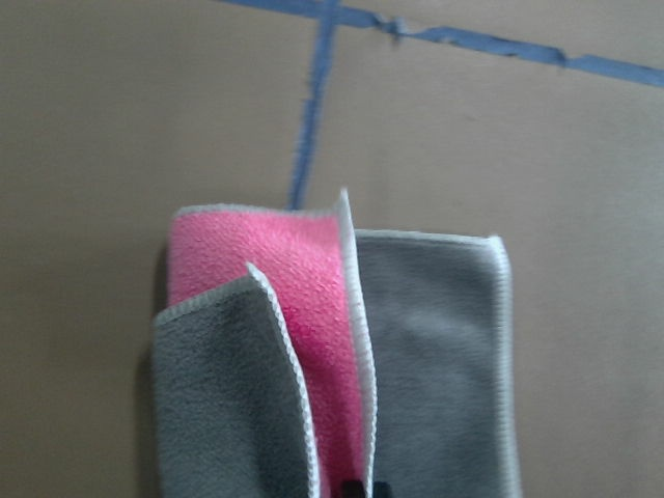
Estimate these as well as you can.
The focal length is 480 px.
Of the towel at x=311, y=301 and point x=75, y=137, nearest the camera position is the towel at x=311, y=301.
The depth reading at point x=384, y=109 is 24.5 cm.
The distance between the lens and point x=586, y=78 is 25.8 cm.
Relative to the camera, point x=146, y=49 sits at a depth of 23.7 cm.
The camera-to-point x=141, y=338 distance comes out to 21.6 cm.
